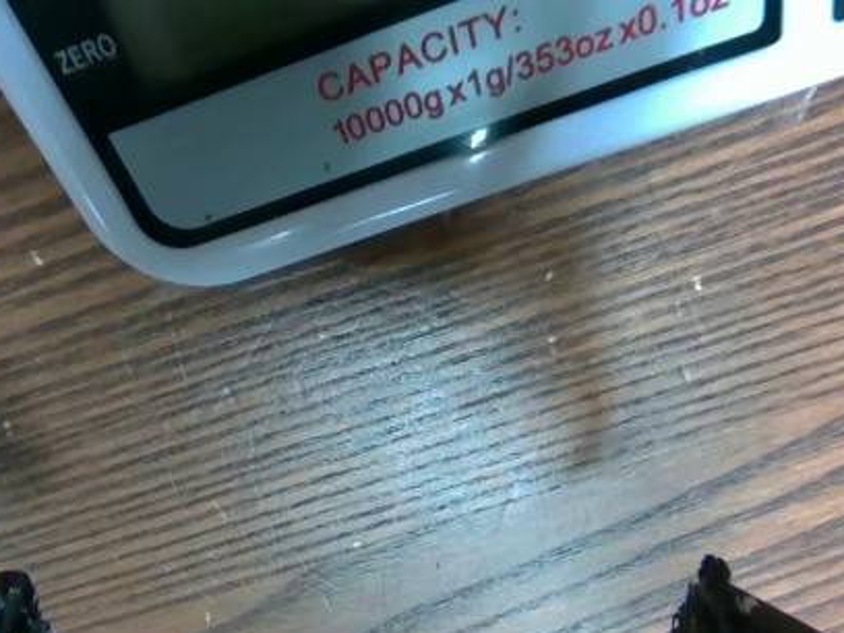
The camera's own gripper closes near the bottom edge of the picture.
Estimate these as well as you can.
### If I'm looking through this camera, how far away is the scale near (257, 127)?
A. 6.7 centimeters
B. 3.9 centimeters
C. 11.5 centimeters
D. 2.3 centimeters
A

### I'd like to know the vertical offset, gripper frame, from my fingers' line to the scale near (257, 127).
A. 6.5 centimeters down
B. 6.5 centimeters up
B

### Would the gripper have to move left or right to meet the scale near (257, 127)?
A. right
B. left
B

